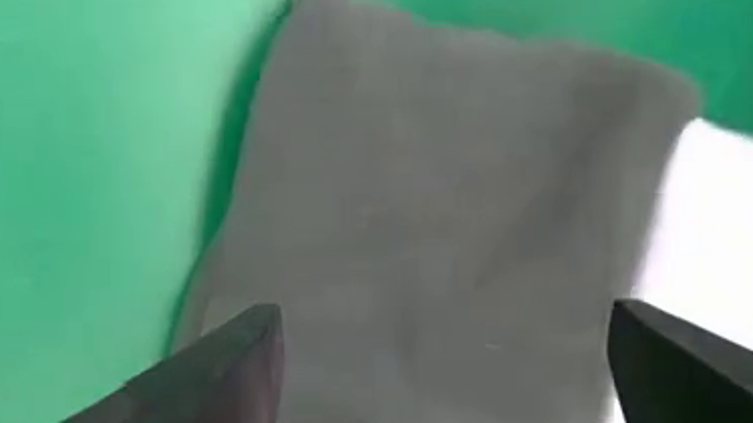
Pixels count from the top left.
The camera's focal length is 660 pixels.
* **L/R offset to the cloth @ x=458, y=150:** 1.7 cm right
